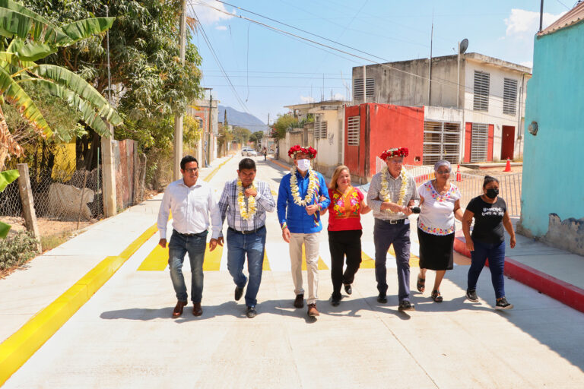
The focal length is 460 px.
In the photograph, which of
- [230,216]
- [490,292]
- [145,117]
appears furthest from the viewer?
[145,117]

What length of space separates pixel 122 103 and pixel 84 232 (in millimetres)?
6237

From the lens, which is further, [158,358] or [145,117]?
[145,117]

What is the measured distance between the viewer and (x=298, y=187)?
5.21 m

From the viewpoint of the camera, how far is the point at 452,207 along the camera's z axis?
5.63 meters

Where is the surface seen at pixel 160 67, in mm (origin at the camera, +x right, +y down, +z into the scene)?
(-4148, -4005, 14328)

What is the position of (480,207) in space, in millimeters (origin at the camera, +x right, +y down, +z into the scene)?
(2307, 162, 5562)

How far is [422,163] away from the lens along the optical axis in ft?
80.3

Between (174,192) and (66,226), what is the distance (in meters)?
7.40

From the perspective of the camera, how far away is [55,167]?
13719 mm

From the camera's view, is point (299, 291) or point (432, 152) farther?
point (432, 152)

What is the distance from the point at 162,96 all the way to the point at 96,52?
105 inches

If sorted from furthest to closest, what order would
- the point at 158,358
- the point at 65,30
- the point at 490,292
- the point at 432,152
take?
1. the point at 432,152
2. the point at 65,30
3. the point at 490,292
4. the point at 158,358

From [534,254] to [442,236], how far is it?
307 cm

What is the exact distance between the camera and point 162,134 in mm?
17312

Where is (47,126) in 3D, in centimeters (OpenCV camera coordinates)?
(-410, -114, 765)

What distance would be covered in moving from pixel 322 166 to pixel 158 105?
17.7 meters

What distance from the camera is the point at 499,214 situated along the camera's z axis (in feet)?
18.1

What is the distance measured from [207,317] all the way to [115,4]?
10718 mm

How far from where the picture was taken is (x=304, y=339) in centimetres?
457

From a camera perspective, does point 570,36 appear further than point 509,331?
Yes

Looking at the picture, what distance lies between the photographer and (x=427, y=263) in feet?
18.9

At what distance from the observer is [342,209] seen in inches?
211
